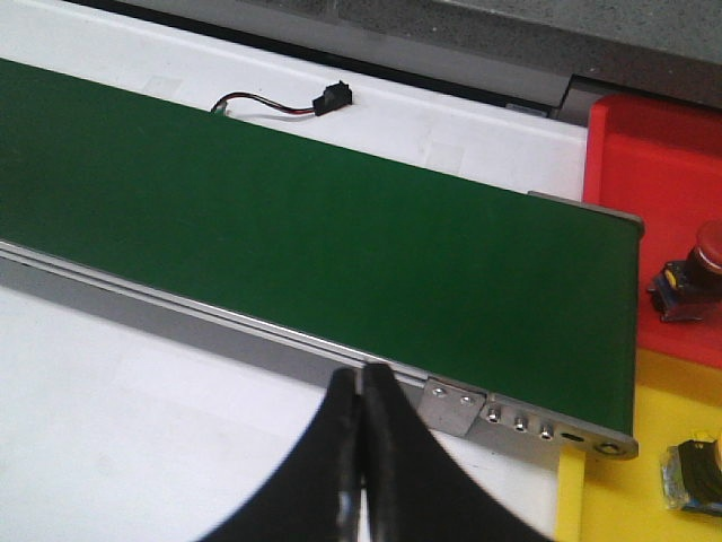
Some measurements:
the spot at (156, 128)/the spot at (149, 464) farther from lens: spot at (156, 128)
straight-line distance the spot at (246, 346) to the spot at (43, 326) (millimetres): 142
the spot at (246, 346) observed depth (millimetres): 385
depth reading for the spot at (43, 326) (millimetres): 389
